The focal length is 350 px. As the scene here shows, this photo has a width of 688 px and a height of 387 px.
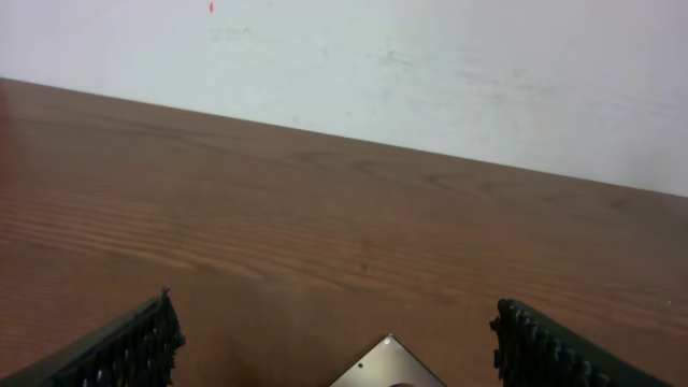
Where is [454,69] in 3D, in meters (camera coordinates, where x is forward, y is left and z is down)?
(0.550, -0.170, -0.196)

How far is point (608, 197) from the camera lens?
24.06 inches

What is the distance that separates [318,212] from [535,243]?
10.90 inches

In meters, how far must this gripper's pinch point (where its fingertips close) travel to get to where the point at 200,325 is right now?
0.21

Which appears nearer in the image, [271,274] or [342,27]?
[271,274]

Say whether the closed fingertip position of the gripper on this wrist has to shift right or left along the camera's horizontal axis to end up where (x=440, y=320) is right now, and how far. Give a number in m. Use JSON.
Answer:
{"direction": "right", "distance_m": 0.084}

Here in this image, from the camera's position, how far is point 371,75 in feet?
1.82

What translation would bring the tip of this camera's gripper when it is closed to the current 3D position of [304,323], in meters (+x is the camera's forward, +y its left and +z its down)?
(0.186, 0.032, 0.071)

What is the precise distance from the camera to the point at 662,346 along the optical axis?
332 mm

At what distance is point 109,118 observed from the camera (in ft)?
1.66

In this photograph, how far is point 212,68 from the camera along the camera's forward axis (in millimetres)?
546

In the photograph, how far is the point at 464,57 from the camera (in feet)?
1.78

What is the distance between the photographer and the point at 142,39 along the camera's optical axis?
1.725 feet

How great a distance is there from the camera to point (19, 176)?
365mm

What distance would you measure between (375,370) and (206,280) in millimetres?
158

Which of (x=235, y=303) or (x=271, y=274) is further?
(x=271, y=274)

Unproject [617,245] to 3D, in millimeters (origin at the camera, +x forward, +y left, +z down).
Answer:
(474, -371, 71)

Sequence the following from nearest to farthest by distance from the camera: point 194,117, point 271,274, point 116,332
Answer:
point 116,332
point 271,274
point 194,117

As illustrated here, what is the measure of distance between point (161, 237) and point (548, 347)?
339 millimetres

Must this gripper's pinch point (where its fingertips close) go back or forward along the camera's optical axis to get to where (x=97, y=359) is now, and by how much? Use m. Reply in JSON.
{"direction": "back", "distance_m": 0.032}

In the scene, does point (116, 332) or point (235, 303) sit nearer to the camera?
point (116, 332)

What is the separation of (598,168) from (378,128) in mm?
425

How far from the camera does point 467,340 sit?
29.6 cm

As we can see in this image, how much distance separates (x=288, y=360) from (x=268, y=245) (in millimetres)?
124

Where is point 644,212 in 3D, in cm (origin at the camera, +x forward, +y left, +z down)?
(58.2, -50.2, 3.1)

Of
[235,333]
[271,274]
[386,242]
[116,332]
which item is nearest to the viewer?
[116,332]

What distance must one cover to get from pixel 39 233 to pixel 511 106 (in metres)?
0.64
